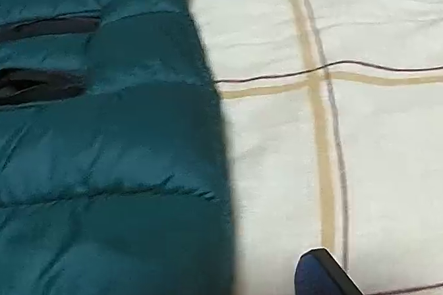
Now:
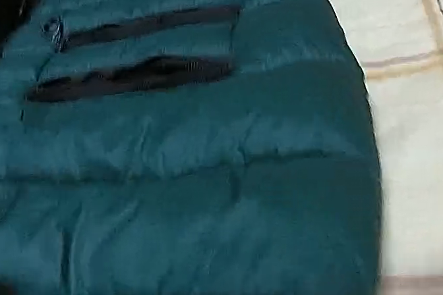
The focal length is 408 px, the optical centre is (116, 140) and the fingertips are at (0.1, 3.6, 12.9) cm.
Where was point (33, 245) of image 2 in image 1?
out of view
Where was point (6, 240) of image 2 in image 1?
out of view
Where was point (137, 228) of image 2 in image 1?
out of view
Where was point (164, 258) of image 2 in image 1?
[5, 294]
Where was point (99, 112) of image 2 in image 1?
out of view
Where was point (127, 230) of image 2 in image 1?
out of view
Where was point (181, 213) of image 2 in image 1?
[23, 245]
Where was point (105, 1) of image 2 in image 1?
out of view
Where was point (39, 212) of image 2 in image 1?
out of view
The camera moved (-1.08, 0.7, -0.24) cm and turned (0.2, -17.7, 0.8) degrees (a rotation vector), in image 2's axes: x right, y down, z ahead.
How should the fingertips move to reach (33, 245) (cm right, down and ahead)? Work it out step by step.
Same point in image 1: out of view, so can't triangulate
Depth ≈ 12.8 cm
Right of the camera = (x − centre x) × depth ÷ focal length = (33 − 116) × 12.8 ÷ 408 = -2.6 cm
Down from the camera = (y − centre y) × depth ÷ focal length = (245 − 140) × 12.8 ÷ 408 = 3.3 cm
From the fingertips = (right, down, depth) − fingertips = (-2.6, 3.3, 12.8) − (0.1, 3.6, 12.9) = (-2.7, -0.3, -0.1) cm
Would closing now pinch that exact spot? maybe
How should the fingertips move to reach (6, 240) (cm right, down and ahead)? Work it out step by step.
Same point in image 1: out of view, so can't triangulate
Depth ≈ 13.6 cm
Right of the camera ≈ -3.8 cm
Down from the camera ≈ 3.5 cm
From the fingertips = (right, down, depth) − fingertips = (-3.8, 3.5, 13.6) − (0.1, 3.6, 12.9) = (-3.9, -0.1, 0.7) cm
Would closing now pinch that exact spot? maybe
